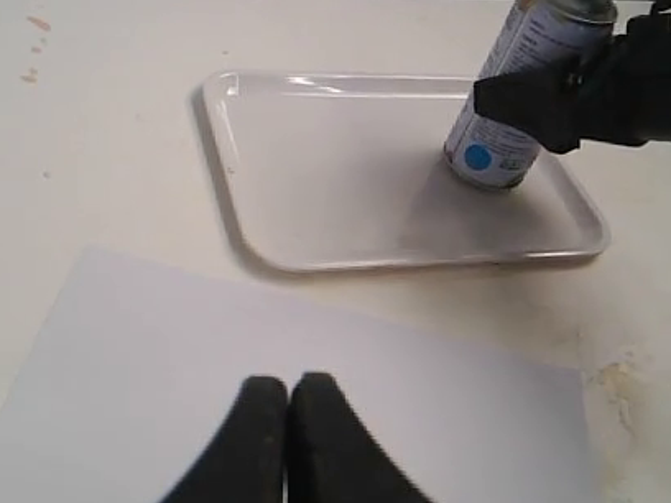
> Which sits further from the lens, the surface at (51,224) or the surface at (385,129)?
surface at (385,129)
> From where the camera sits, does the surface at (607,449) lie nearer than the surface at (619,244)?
yes
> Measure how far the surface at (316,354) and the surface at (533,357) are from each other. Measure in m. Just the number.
0.133
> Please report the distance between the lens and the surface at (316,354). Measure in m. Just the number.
0.446
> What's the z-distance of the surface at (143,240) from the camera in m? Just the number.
0.470
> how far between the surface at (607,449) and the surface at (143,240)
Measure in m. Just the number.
0.285
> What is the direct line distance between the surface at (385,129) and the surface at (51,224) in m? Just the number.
0.260
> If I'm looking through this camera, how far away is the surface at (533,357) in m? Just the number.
0.487
